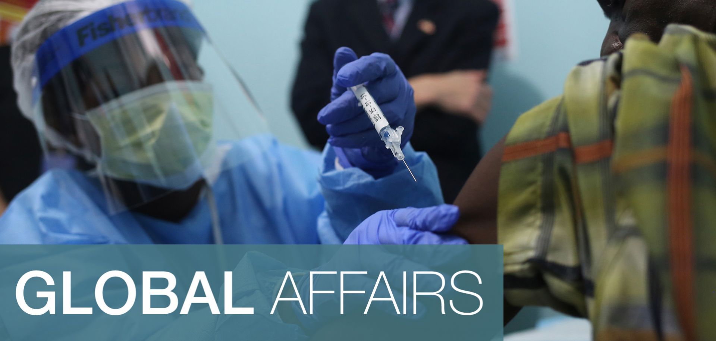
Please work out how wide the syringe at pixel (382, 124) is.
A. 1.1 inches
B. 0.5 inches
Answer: B. 0.5 inches
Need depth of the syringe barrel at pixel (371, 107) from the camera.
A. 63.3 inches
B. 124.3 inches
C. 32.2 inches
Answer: C. 32.2 inches
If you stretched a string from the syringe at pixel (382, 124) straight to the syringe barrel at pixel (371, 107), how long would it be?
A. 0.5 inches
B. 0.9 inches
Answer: B. 0.9 inches
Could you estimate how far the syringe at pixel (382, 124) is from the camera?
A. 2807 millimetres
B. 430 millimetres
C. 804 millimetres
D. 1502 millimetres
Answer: C. 804 millimetres
